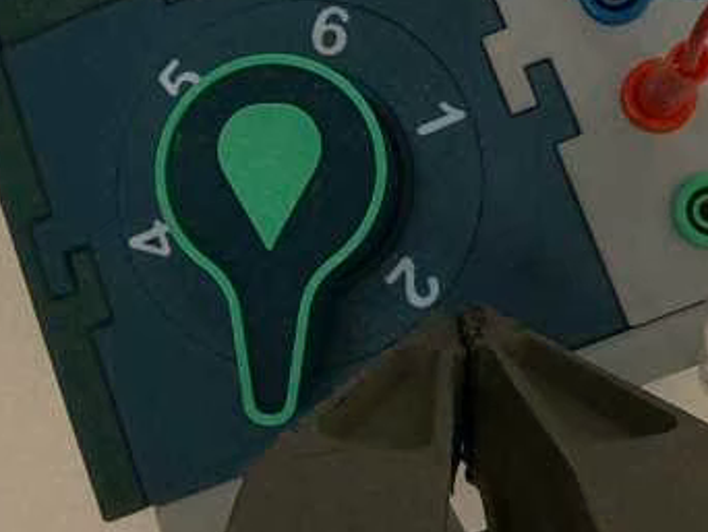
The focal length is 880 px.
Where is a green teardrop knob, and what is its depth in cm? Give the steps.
Location: (274, 218)
Edge pixels: (200, 266), (387, 188)
Apparent span = √((387 − 200)² + (266 − 188)²) = 203 px
Physical span ≈ 3.5 cm
Distance from the camera = focal length × physical span ÷ apparent span = 880 × 3.5 ÷ 203 = 15.2 cm
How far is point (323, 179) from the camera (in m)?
0.153
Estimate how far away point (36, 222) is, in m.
0.179
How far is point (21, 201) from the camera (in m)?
0.180
